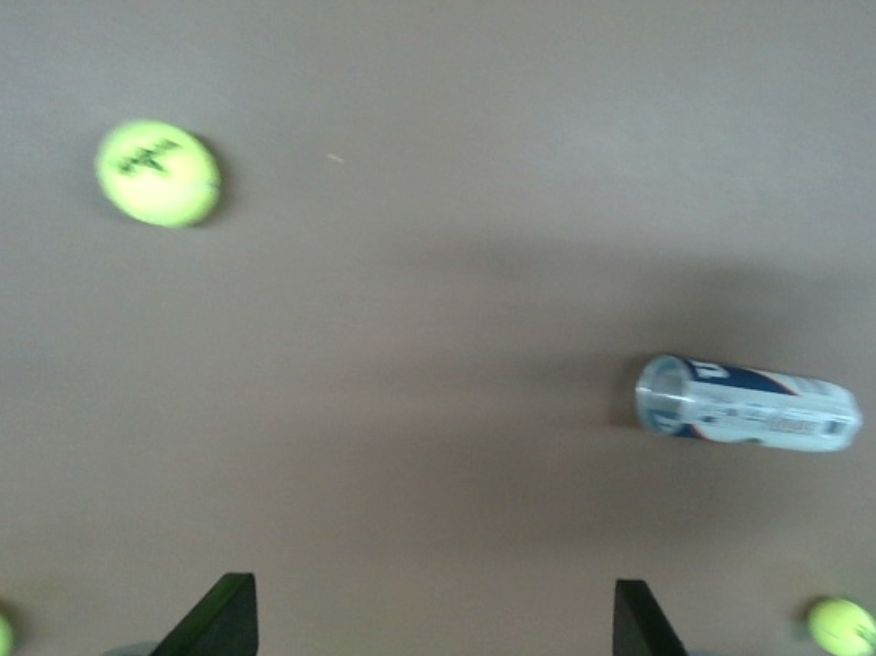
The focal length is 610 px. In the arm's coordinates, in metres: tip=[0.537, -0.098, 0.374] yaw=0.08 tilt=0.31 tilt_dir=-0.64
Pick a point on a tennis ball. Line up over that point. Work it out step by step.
Tennis ball: pixel (160, 176)
Where the gripper would land: (355, 333)
Error right in the image ≈ -0.120 m
Error up in the image ≈ 0.126 m
Image right, in the arm's axes = (cos(yaw), sin(yaw)) = (cos(0.08), sin(0.08)) = (0.997, 0.080)
Image up, in the arm's axes = (-sin(yaw), cos(yaw)) = (-0.080, 0.997)
Move = error right * image right + error up * image up = -0.120 * (0.997, 0.080) + 0.126 * (-0.080, 0.997) = (-0.130, 0.116) m
New position = tip + move = (0.537, -0.098) + (-0.130, 0.116) = (0.407, 0.018) m
Distance to move = sqrt((-0.130)^2 + 0.116^2) = 0.174 m
Lined up to begin with (within 0.02 m)? 0.174 >= 0.02, so no
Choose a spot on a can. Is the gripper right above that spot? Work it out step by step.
Can: pixel (694, 399)
Where the gripper would land: (355, 333)
Error right in the image ≈ 0.287 m
Error up in the image ≈ -0.064 m
Image right, in the arm's axes = (cos(yaw), sin(yaw)) = (cos(0.08), sin(0.08)) = (0.997, 0.080)
Image up, in the arm's axes = (-sin(yaw), cos(yaw)) = (-0.080, 0.997)
Move = error right * image right + error up * image up = 0.287 * (0.997, 0.080) + (-0.064) * (-0.080, 0.997) = (0.291, -0.041) m
New position = tip + move = (0.537, -0.098) + (0.291, -0.041) = (0.828, -0.139) m
Distance to move = sqrt(0.291^2 + (-0.041)^2) = 0.294 m
Lined up (within 0.02 m)? 0.294 >= 0.02, so no
